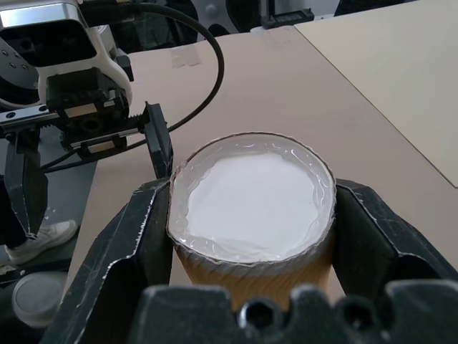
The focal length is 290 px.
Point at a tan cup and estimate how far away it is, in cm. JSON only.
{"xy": [270, 279], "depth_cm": 7.4}
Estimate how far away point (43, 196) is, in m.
0.169
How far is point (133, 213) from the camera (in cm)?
7.2
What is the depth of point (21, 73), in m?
0.252
